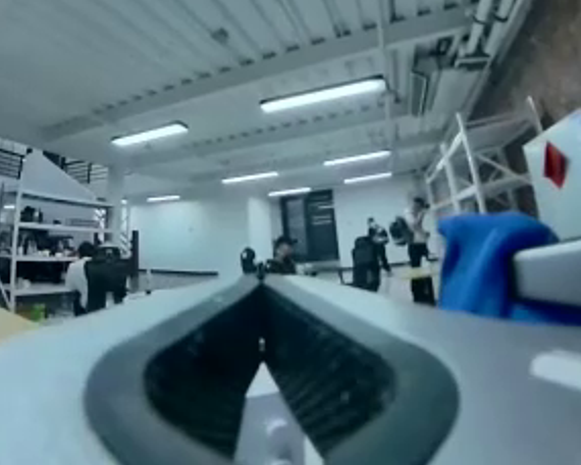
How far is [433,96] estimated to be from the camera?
3021mm

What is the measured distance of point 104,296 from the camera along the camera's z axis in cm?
282.9

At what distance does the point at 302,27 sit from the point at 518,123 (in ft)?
5.888

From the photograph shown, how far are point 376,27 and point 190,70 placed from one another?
1.699 m

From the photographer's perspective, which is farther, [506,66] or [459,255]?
[506,66]

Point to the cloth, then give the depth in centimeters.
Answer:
[492,257], 15.4 centimeters

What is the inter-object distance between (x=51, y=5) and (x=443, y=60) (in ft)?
10.766

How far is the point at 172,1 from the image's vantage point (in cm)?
148.0

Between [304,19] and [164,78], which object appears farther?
[164,78]

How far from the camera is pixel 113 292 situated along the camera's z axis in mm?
2875

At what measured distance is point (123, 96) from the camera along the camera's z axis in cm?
274.7

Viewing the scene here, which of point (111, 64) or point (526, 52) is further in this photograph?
point (111, 64)

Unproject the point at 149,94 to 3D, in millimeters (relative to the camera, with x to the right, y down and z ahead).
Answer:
(-1492, -1391, 2761)

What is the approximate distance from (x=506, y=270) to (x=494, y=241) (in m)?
0.019

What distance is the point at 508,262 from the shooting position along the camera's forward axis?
0.155 metres

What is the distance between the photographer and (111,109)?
2.944m

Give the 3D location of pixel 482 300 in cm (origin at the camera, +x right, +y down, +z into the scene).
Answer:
(10.2, 4.2, 16.1)

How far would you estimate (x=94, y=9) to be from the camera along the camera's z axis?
4.589 ft
